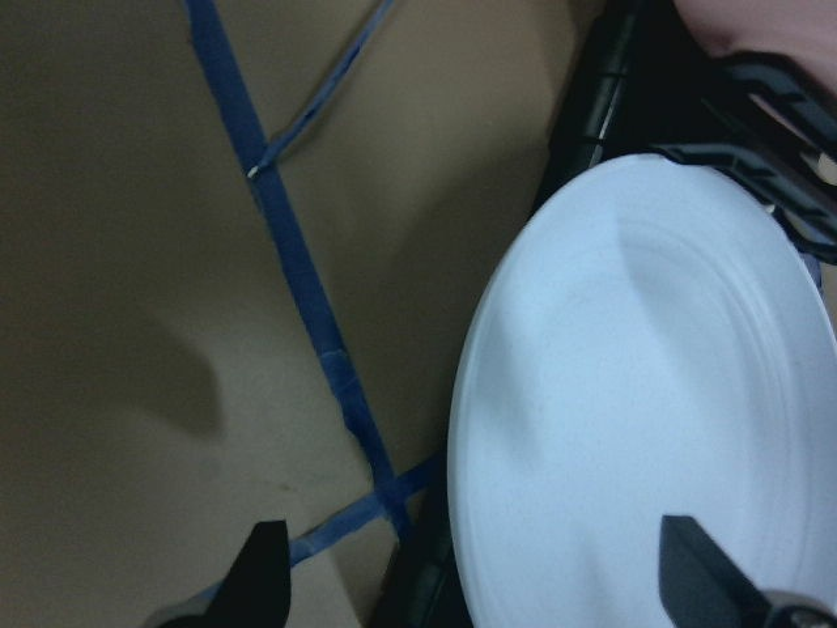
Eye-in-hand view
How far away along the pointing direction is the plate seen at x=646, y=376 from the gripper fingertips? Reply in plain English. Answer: The forward offset of the plate seen at x=646, y=376 from the gripper's fingertips along the tool axis is 82 mm.
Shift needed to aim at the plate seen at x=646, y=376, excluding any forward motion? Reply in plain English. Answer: The gripper is lined up with the plate seen at x=646, y=376 once it moves 75 mm to the right and 25 mm up.
